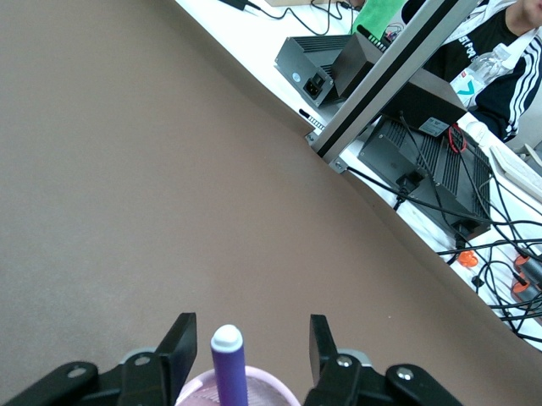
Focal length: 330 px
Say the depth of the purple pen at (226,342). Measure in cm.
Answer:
12.6 centimeters
